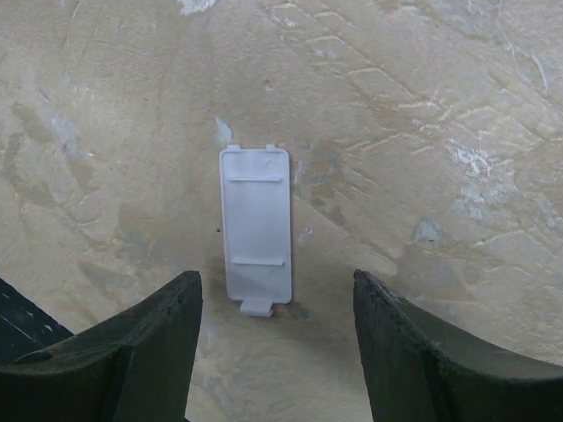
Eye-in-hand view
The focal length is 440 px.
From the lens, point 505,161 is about 0.13 m away.
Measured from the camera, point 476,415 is 0.06 m away.
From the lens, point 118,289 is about 0.17 m away.
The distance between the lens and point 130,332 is 0.09 m.
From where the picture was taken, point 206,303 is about 0.17 m away.
